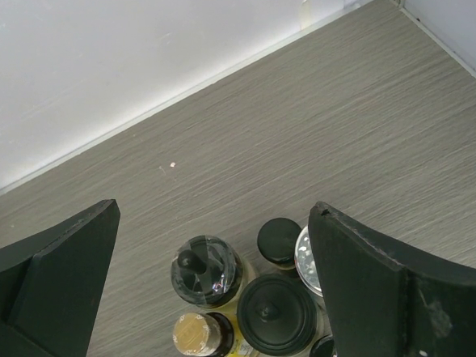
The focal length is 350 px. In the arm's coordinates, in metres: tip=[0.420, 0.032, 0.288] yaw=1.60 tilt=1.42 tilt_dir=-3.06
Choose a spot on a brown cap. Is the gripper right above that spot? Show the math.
Brown cap: at (196, 326)
Where the gripper would land: (280, 286)
Error right in the picture ~ -0.056 m
Error up in the picture ~ -0.031 m
Picture right, in the arm's axes = (cos(yaw), sin(yaw)) = (cos(1.60), sin(1.60)) = (-0.029, 1.000)
Picture up, in the arm's axes = (-sin(yaw), cos(yaw)) = (-1.000, -0.029)
Move = error right * picture right + error up * picture up = -0.056 * (-0.029, 1.000) + (-0.031) * (-1.000, -0.029) = (0.033, -0.055) m
New position = tip + move = (0.420, 0.032) + (0.033, -0.055) = (0.453, -0.023) m
Length of the move = sqrt(0.033**2 + (-0.055)**2) = 0.064 m
Lined up (within 0.02 m)? 0.064 >= 0.02, so no
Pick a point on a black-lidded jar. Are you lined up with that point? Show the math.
Black-lidded jar: at (280, 316)
Where the gripper would land: (280, 286)
Error right in the picture ~ -0.003 m
Error up in the picture ~ -0.023 m
Picture right, in the arm's axes = (cos(yaw), sin(yaw)) = (cos(1.60), sin(1.60)) = (-0.029, 1.000)
Picture up, in the arm's axes = (-sin(yaw), cos(yaw)) = (-1.000, -0.029)
Move = error right * picture right + error up * picture up = -0.003 * (-0.029, 1.000) + (-0.023) * (-1.000, -0.029) = (0.023, -0.002) m
New position = tip + move = (0.420, 0.032) + (0.023, -0.002) = (0.443, 0.030) m
Length of the move = sqrt(0.023**2 + (-0.002)**2) = 0.023 m
Lined up (within 0.02 m)? 0.023 >= 0.02, so no
